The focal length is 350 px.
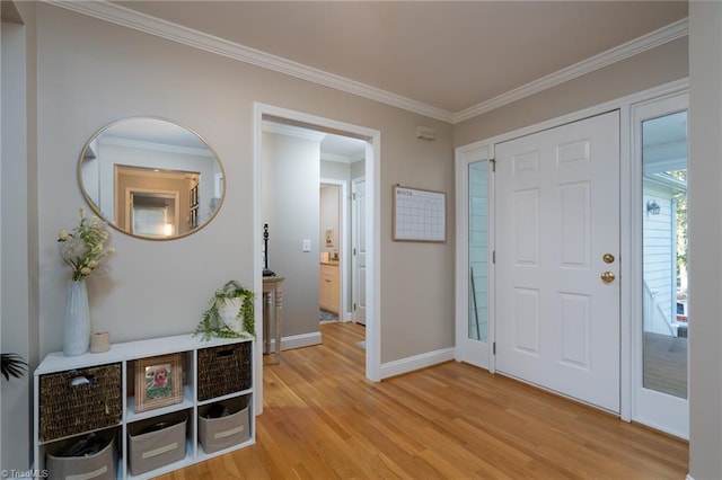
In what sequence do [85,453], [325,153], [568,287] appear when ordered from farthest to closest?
[325,153] > [568,287] > [85,453]

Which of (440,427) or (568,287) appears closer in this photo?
(440,427)

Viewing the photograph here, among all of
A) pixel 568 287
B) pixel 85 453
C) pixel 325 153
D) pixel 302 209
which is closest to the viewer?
pixel 85 453

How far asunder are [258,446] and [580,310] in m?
2.38

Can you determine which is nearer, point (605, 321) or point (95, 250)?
point (95, 250)

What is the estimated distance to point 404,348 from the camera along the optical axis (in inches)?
124

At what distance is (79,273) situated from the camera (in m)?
1.71

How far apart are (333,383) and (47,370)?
1910 mm

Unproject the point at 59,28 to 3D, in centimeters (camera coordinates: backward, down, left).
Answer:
(-181, -110, 157)

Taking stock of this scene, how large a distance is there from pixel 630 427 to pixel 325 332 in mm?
3270

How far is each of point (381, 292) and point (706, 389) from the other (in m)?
2.00

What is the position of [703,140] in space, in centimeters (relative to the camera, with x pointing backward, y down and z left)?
(-148, -43, -146)

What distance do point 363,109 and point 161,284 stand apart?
6.59 ft

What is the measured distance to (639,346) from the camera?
7.47 feet

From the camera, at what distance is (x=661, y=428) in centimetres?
215

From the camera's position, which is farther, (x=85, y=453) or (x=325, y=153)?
(x=325, y=153)

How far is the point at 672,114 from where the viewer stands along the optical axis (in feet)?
7.05

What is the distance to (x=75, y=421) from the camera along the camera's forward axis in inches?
62.2

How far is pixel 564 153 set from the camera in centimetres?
265

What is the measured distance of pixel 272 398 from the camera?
8.65 ft

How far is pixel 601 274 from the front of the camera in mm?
2441

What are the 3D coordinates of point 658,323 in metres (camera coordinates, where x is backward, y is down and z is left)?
(-2.24, 0.54, -1.92)

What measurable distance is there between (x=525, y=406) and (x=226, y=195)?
101 inches
